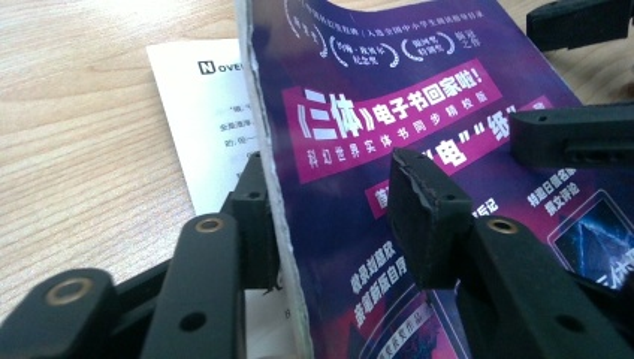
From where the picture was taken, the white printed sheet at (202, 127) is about 128 mm away.
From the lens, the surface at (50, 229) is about 104 mm away.
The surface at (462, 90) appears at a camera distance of 146 mm.
